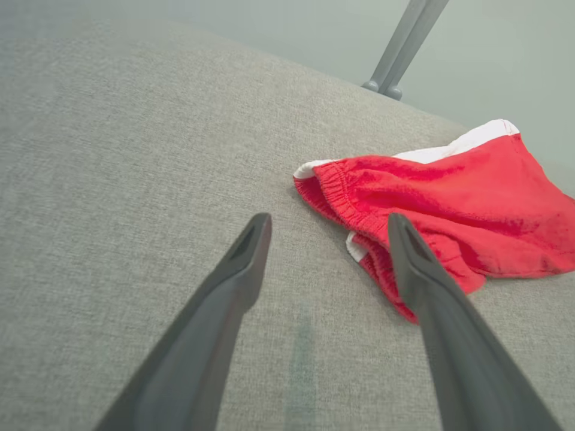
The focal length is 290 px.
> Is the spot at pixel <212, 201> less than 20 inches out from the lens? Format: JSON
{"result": true}
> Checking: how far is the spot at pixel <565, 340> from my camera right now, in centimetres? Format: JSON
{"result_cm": 20.4}
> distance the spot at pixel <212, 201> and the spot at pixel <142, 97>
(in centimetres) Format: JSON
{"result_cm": 11.3}
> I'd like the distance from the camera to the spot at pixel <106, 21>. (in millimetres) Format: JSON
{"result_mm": 293}
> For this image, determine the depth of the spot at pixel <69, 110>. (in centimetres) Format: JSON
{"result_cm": 21.4}
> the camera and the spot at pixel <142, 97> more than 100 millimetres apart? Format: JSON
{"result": true}
